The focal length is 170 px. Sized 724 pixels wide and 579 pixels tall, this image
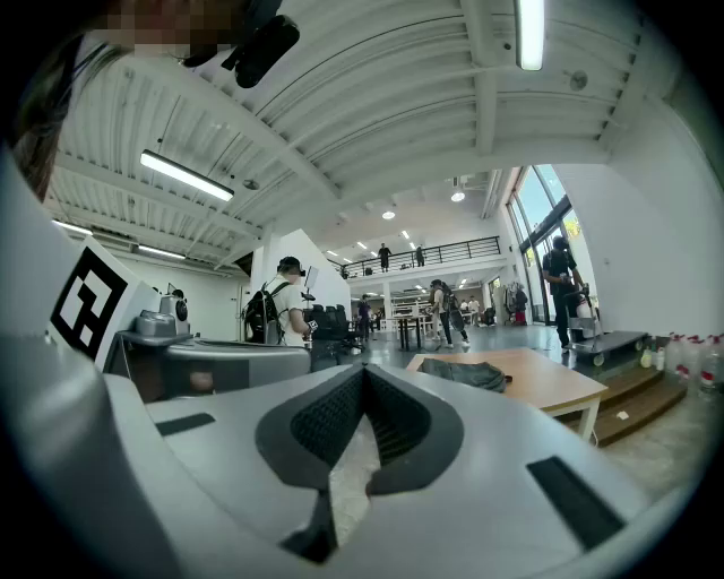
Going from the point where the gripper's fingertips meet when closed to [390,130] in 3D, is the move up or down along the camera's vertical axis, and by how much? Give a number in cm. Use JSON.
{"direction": "up", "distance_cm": 161.1}

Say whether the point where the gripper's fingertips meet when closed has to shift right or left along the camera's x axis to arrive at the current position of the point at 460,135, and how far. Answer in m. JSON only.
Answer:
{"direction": "right", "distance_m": 1.037}

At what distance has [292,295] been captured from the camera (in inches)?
53.51

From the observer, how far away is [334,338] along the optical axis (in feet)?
11.798

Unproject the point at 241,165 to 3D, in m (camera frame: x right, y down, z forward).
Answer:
(-1.516, -1.442, 1.573)

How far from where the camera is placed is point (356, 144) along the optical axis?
5.104 feet

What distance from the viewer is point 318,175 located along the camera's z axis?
1877 mm

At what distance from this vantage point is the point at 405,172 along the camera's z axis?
182.6 cm

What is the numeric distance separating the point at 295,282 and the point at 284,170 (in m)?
1.477

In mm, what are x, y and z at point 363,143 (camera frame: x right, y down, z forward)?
(-17, -1519, 1545)

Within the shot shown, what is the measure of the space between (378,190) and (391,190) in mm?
173

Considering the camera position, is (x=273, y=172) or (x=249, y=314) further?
(x=273, y=172)

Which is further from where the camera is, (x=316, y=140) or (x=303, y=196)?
(x=303, y=196)

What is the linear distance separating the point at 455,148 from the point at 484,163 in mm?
377

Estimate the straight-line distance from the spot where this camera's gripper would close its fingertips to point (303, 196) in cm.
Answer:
276.1

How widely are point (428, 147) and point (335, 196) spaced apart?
1.317 m

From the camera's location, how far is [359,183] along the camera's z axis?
2.085 metres

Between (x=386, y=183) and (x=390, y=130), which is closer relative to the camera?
(x=390, y=130)

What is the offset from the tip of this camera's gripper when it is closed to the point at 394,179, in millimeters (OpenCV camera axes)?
(361, -1326, 1782)

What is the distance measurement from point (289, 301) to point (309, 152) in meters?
1.654

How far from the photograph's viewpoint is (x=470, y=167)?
5.080ft

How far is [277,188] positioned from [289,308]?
1.839 m

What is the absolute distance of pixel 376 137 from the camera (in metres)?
1.475

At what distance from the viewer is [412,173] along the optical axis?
179.4 cm

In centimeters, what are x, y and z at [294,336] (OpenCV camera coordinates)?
(-59.8, 45.2, 135.2)
